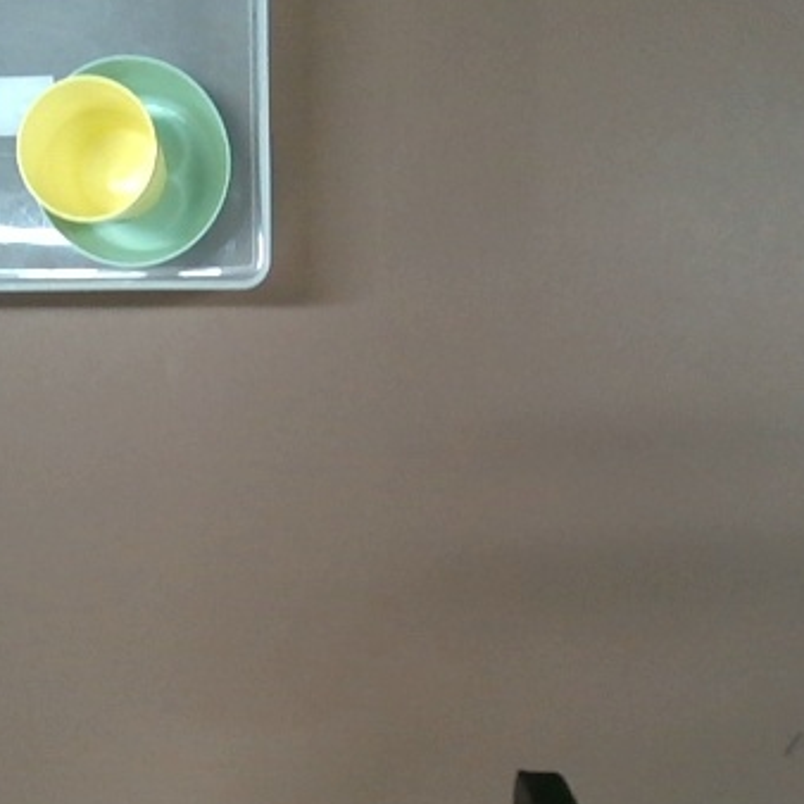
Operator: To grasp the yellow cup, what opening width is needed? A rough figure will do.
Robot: 0.08 metres
